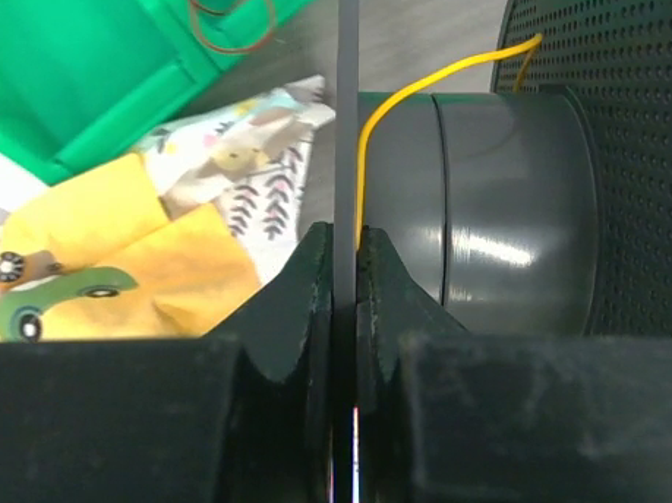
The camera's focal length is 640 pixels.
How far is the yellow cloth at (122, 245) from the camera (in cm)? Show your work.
Actual size: about 13.5 cm
Opposite edges: (2, 249), (238, 243)
Size in the image = sqrt((238 - 2)^2 + (249 - 243)^2) = 236 px
Distance from the camera = focal length * actual size / size in the image = 640 * 13.5 / 236 = 36.6 cm
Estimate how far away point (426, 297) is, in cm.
9.6
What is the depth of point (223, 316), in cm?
37.5
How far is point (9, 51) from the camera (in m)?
0.410
